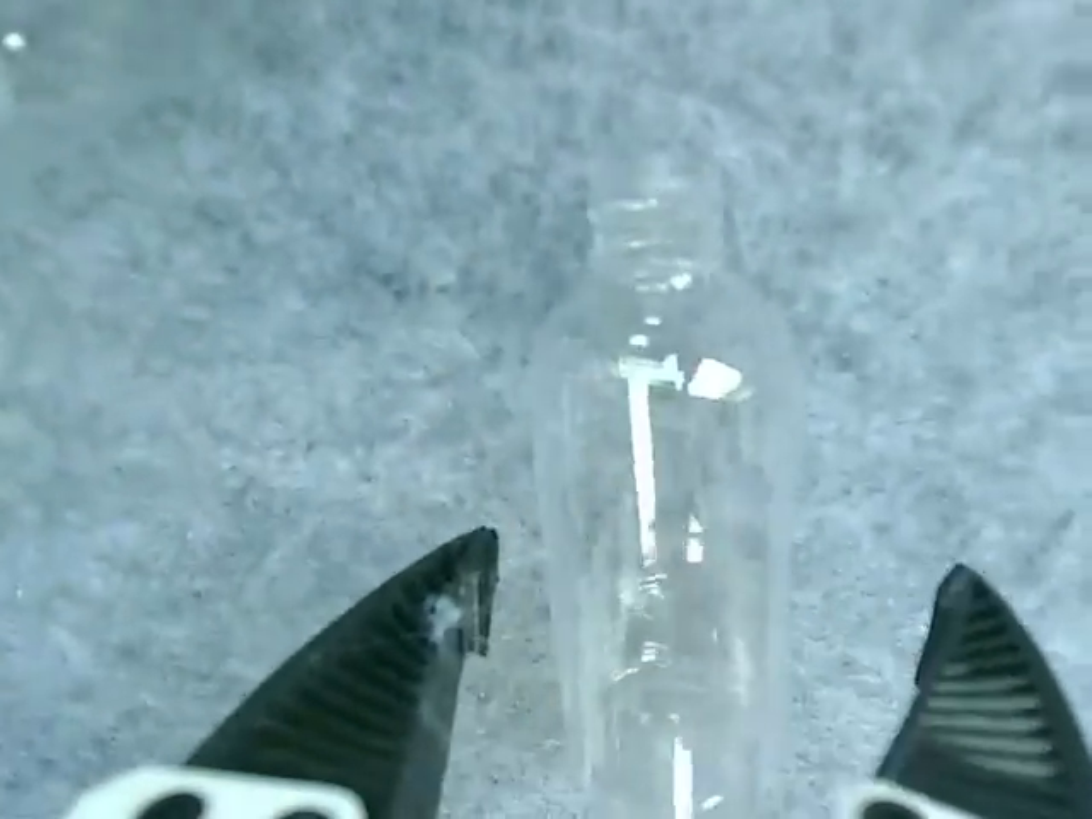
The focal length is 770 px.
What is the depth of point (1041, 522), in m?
0.145
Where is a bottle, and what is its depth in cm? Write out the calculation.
Position in the image: (666, 376)
Opposite edges: (536, 485), (792, 485)
Size in the image = 792 - 536 = 256 px
Actual size ~ 4.8 cm
Distance from the camera = focal length * actual size / size in the image = 770 * 4.8 / 256 = 14.4 cm
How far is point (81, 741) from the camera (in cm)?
18.3
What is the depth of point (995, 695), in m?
0.086
